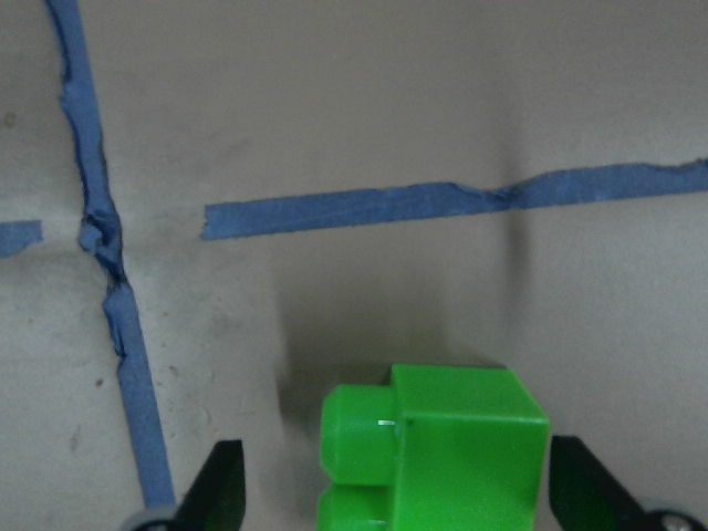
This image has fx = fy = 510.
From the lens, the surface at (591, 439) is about 169 millimeters away.
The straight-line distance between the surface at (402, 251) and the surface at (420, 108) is 41 millimeters.
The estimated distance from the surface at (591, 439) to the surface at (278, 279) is 115 millimeters.
